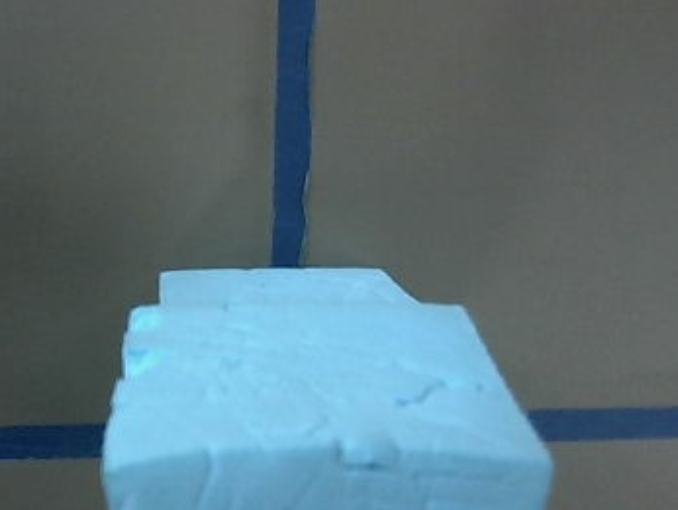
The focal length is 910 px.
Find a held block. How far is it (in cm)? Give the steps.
Pixel: (322, 475)
Opposite edges: (102, 478), (551, 478)
Size in the image = 551 - 102 = 449 px
Physical size ≈ 6.2 cm
Distance from the camera = focal length × physical size / size in the image = 910 × 6.2 / 449 = 12.6 cm
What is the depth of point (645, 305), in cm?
26.0
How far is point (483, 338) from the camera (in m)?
0.258
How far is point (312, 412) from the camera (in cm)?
13.3
